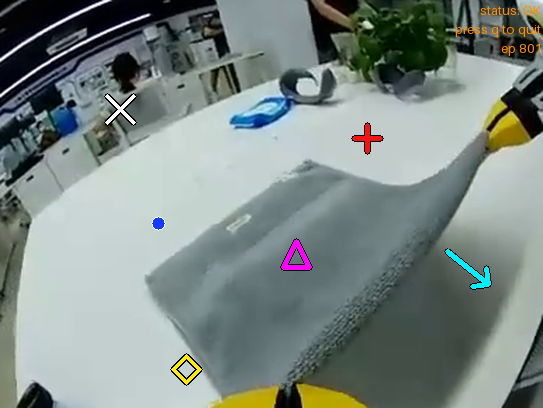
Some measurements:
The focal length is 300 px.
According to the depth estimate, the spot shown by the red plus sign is 581 millimetres from the camera.
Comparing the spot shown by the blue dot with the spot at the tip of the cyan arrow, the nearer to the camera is the spot at the tip of the cyan arrow.
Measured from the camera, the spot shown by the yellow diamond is 265 millimetres away.
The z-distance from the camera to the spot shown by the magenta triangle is 338 millimetres.
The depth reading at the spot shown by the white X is 1971 millimetres.
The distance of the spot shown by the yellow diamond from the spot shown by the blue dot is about 305 millimetres.
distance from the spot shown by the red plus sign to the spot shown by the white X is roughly 2018 millimetres
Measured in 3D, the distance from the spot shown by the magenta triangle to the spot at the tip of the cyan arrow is 224 millimetres.
